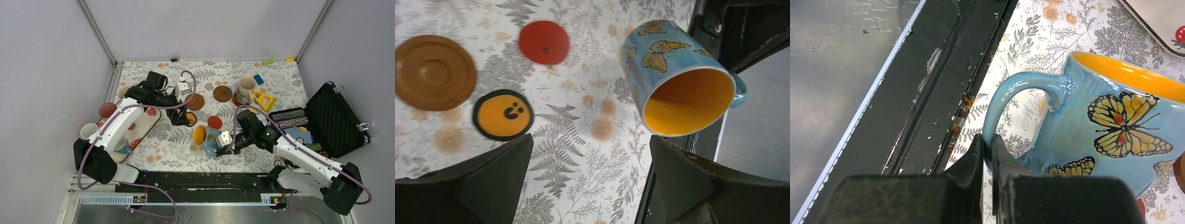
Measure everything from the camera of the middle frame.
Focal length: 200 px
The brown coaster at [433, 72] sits 27.9 centimetres from the gripper's fingertips.
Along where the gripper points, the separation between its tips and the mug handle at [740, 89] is 7.5 centimetres.
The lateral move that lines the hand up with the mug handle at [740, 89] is 16.0 centimetres to the right.
